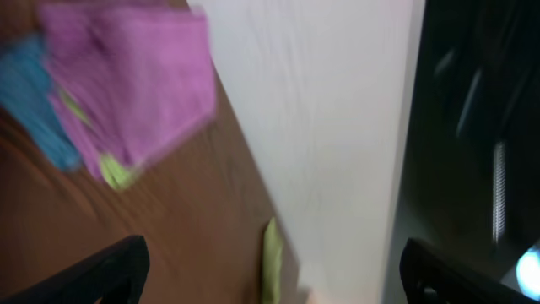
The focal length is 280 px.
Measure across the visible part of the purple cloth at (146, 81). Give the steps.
True span ~ 13.3 cm
Edge pixels: (67, 91), (212, 74)
Apparent span = sqrt((212 - 67)**2 + (91 - 74)**2) = 146 px
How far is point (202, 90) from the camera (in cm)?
28.7
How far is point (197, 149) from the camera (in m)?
0.476
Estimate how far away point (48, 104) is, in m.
0.224
